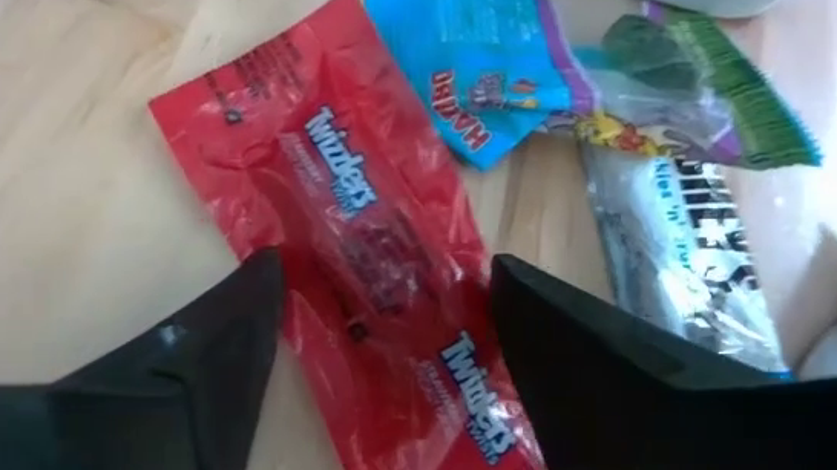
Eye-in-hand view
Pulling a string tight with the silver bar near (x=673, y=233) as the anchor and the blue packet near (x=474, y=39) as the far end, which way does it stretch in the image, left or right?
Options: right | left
left
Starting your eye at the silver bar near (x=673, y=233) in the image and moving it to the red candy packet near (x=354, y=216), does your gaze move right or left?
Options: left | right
left
